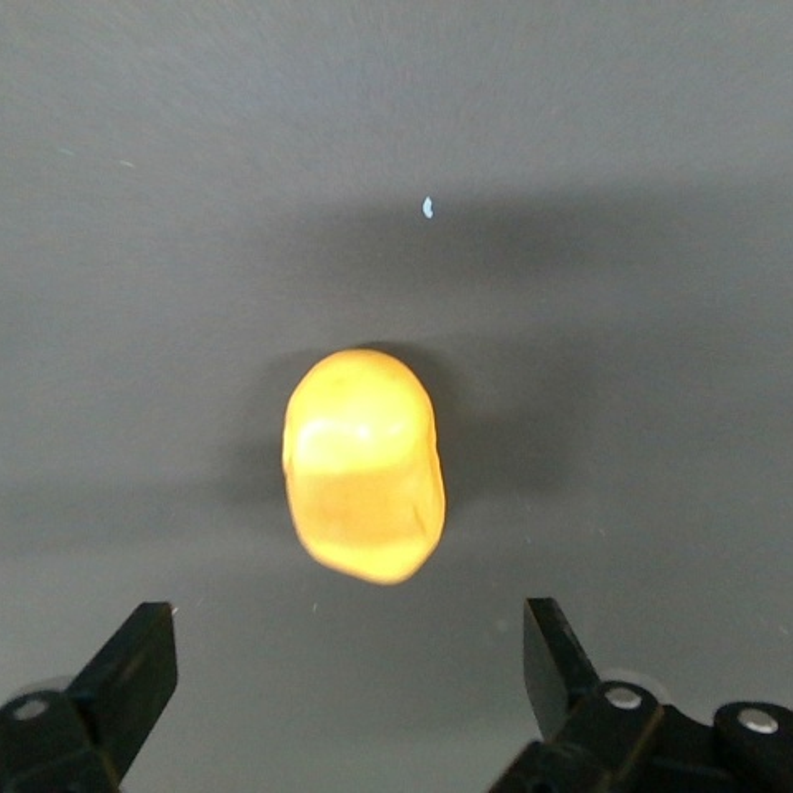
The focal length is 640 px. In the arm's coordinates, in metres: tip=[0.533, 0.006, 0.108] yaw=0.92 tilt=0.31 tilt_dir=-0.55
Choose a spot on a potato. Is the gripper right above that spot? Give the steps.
Potato: at (362, 465)
Spot straight below the gripper: (354, 532)
Error right in the image ≈ 0.004 m
Error up in the image ≈ 0.024 m
Image right, in the arm's axes = (cos(yaw), sin(yaw)) = (cos(0.92), sin(0.92)) = (0.606, 0.796)
Image up, in the arm's axes = (-sin(yaw), cos(yaw)) = (-0.796, 0.606)
Move = error right × image right + error up × image up = 0.004 × (0.606, 0.796) + 0.024 × (-0.796, 0.606) = (-0.017, 0.018) m
New position = tip + move = (0.533, 0.006) + (-0.017, 0.018) = (0.516, 0.024) m
Length of the move = √((-0.017)² + 0.018²) = 0.025 m
Lined up (within 0.02 m)? 0.025 ≥ 0.02, so no
